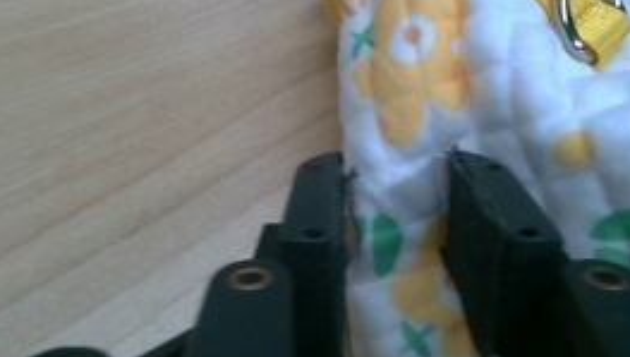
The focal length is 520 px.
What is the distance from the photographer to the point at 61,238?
121mm

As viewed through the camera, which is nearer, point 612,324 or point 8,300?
point 612,324

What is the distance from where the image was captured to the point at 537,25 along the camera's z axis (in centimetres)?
9.1

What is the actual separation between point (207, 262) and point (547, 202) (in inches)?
3.05

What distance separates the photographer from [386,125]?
0.092 meters

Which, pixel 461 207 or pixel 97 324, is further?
pixel 97 324

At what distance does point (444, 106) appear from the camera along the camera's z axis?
0.093 meters

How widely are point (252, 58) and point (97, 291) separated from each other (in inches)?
3.01

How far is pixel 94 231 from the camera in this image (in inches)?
4.85

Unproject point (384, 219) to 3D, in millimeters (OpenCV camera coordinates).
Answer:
(12, 7, 91)

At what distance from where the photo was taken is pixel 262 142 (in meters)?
0.142

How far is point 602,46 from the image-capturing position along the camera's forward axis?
0.300 feet

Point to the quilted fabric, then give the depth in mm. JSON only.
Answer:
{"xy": [583, 154], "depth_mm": 86}

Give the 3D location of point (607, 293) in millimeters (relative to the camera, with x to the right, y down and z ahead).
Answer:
(35, 14, 60)

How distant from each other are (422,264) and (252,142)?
6.6 cm

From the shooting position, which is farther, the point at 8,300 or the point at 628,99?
the point at 8,300

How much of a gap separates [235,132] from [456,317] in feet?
0.260

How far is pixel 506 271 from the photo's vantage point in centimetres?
6.8

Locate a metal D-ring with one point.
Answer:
(585, 15)
